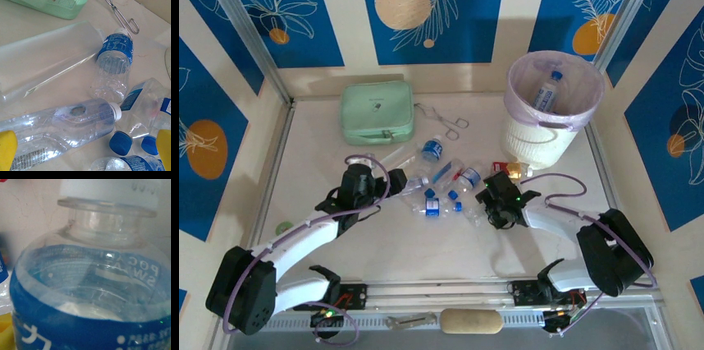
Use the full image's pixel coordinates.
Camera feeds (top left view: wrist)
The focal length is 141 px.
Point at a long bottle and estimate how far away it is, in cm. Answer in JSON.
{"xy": [73, 123], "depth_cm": 16.0}
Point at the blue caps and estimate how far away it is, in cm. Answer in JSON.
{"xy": [121, 142], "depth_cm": 20.3}
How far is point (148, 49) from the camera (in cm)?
41.0
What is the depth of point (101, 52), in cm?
25.1
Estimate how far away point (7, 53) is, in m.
0.15
